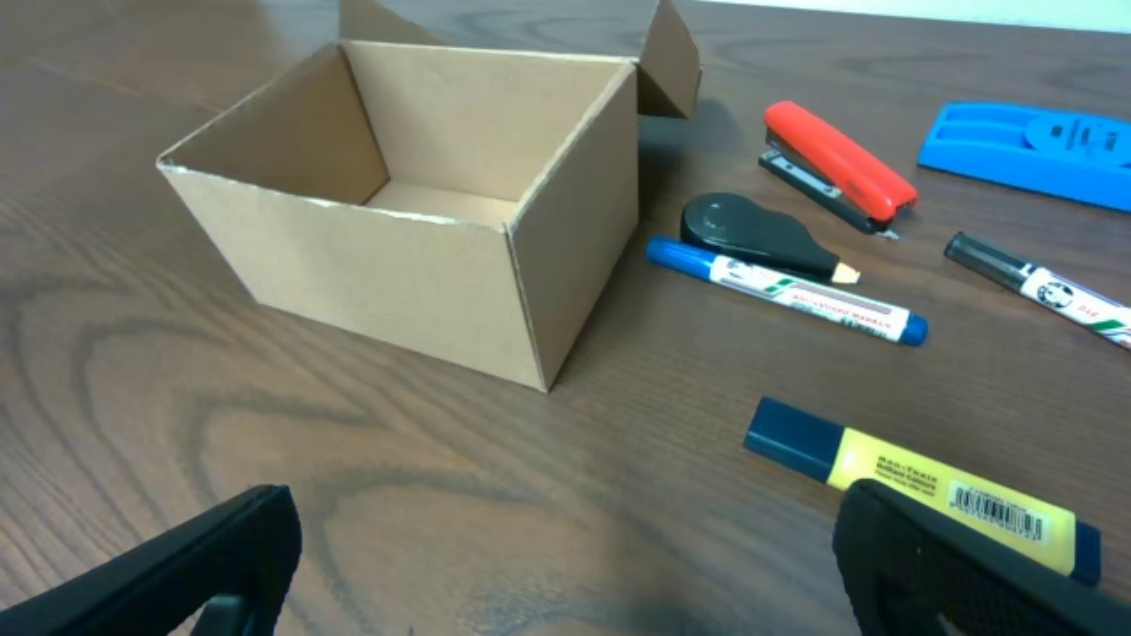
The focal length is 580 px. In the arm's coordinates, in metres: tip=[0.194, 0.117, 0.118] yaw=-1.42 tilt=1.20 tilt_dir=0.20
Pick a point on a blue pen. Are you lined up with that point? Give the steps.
Blue pen: at (880, 318)
Where the gripper would land, going straight down: below the image
Offset right in the image ≈ 0.132 m
Offset up in the image ≈ 0.143 m
Image right, in the arm's axes = (cos(yaw), sin(yaw)) = (cos(-1.42), sin(-1.42)) = (0.150, -0.989)
Image up, in the arm's axes = (-sin(yaw), cos(yaw)) = (0.989, 0.150)
Move = offset right · image right + offset up · image up = 0.132 · (0.150, -0.989) + 0.143 · (0.989, 0.150) = (0.161, -0.109) m
Goal = tip + move = (0.194, 0.117) + (0.161, -0.109) = (0.355, 0.008) m
Distance to move = √(0.161² + (-0.109)²) = 0.194 m
Lined up (within 0.02 m)? 0.194 ≥ 0.02, so no
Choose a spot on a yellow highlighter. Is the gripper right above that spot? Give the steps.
Yellow highlighter: at (810, 444)
Where the gripper would land, going straight down: below the image
Offset right in the image ≈ 0.082 m
Offset up in the image ≈ 0.079 m
Image right, in the arm's axes = (cos(yaw), sin(yaw)) = (cos(-1.42), sin(-1.42)) = (0.150, -0.989)
Image up, in the arm's axes = (-sin(yaw), cos(yaw)) = (0.989, 0.150)
Move = offset right · image right + offset up · image up = 0.082 · (0.150, -0.989) + 0.079 · (0.989, 0.150) = (0.090, -0.069) m
Goal = tip + move = (0.194, 0.117) + (0.090, -0.069) = (0.284, 0.048) m
Distance to move = √(0.090² + (-0.069)²) = 0.113 m
Lined up (within 0.02 m)? 0.113 ≥ 0.02, so no
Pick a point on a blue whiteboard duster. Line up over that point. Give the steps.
Blue whiteboard duster: at (1054, 152)
Where the gripper would land, going straight down: below the image
Offset right in the image ≈ 0.255 m
Offset up in the image ≈ 0.240 m
Image right, in the arm's axes = (cos(yaw), sin(yaw)) = (cos(-1.42), sin(-1.42)) = (0.150, -0.989)
Image up, in the arm's axes = (-sin(yaw), cos(yaw)) = (0.989, 0.150)
Move = offset right · image right + offset up · image up = 0.255 · (0.150, -0.989) + 0.240 · (0.989, 0.150) = (0.276, -0.216) m
Goal = tip + move = (0.194, 0.117) + (0.276, -0.216) = (0.470, -0.099) m
Distance to move = √(0.276² + (-0.216)²) = 0.350 m
Lined up to begin with (within 0.02 m)? 0.350 ≥ 0.02, so no
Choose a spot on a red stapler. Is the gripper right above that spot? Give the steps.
Red stapler: at (819, 159)
Where the gripper would land, going straight down: below the image
Offset right in the image ≈ 0.133 m
Offset up in the image ≈ 0.251 m
Image right, in the arm's axes = (cos(yaw), sin(yaw)) = (cos(-1.42), sin(-1.42)) = (0.150, -0.989)
Image up, in the arm's axes = (-sin(yaw), cos(yaw)) = (0.989, 0.150)
Move = offset right · image right + offset up · image up = 0.133 · (0.150, -0.989) + 0.251 · (0.989, 0.150) = (0.268, -0.094) m
Goal = tip + move = (0.194, 0.117) + (0.268, -0.094) = (0.462, 0.023) m
Distance to move = √(0.268² + (-0.094)²) = 0.284 m
Lined up (within 0.02 m)? 0.284 ≥ 0.02, so no
